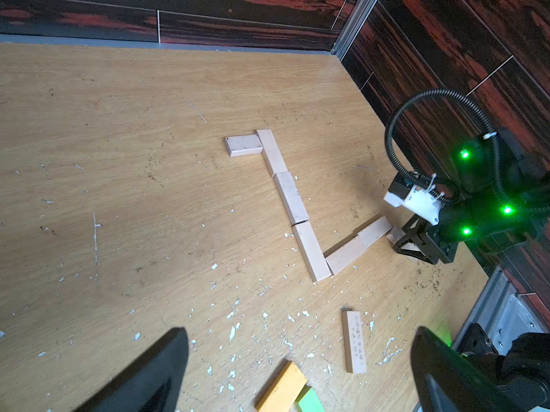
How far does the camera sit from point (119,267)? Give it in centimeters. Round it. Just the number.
28
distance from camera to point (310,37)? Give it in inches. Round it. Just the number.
24
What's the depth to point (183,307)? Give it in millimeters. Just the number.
285
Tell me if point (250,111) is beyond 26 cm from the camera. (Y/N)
Y.
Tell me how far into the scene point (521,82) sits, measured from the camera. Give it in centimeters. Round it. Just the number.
43
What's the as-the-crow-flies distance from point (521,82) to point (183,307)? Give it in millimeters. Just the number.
710
